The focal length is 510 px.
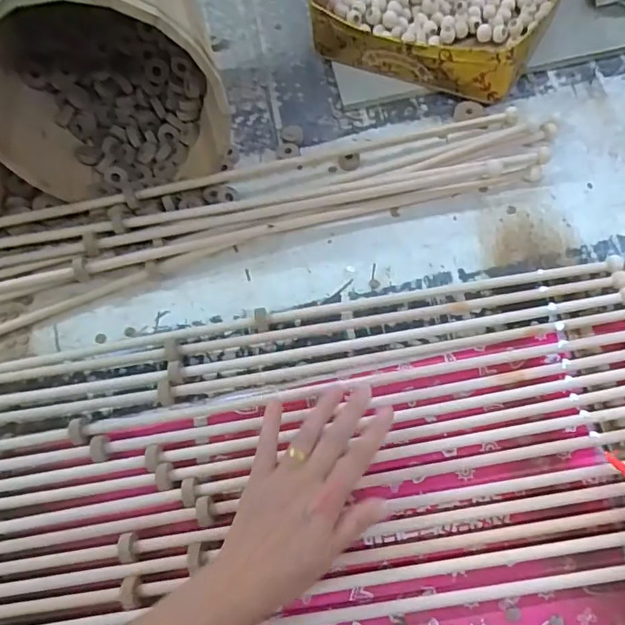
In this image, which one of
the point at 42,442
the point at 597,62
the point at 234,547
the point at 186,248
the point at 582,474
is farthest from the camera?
the point at 597,62

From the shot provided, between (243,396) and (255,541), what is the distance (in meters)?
0.166

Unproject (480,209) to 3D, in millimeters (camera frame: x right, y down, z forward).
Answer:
(189, -113, 570)

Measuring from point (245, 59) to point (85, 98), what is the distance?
0.220 meters

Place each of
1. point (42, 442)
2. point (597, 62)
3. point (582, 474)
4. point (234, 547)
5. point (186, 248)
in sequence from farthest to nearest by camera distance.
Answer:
point (597, 62)
point (186, 248)
point (42, 442)
point (582, 474)
point (234, 547)

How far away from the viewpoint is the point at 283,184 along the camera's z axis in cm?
61.7

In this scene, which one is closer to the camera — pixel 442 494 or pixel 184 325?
pixel 442 494

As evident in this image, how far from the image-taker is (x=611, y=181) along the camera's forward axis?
56.4 cm

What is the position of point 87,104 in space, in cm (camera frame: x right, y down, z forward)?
(-24.9, -22.9, 63.5)

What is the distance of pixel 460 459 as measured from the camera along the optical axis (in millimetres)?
443

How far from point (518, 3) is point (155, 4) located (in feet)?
1.499

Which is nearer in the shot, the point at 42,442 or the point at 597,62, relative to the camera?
the point at 42,442

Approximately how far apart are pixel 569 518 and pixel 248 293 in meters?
0.378

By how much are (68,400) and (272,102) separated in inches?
17.03

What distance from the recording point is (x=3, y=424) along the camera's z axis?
1.704 ft

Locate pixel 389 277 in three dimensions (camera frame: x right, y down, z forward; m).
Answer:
(0.084, -0.035, 0.545)

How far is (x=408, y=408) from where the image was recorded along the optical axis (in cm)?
47.2

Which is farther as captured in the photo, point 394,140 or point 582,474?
point 394,140

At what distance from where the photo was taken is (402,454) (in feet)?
1.479

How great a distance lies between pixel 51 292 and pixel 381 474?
1.307ft

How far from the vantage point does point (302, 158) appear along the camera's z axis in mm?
634

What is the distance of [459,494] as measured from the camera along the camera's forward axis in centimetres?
42.9

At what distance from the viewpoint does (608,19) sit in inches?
26.59
